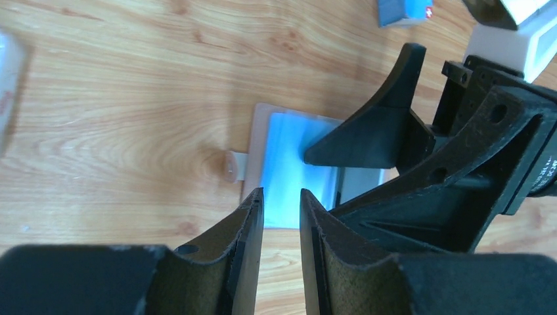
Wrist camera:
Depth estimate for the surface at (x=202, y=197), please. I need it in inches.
The camera is 8.5 inches from the surface at (x=202, y=197).
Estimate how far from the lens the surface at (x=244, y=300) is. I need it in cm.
Maybe 7.4 centimeters.
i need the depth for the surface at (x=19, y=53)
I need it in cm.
It's 15.7 centimeters away.
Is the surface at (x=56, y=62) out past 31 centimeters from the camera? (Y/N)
N
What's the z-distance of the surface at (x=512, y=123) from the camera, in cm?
Somewhere near 10.1 centimeters.
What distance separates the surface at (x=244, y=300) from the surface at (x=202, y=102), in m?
Around 0.163 meters.
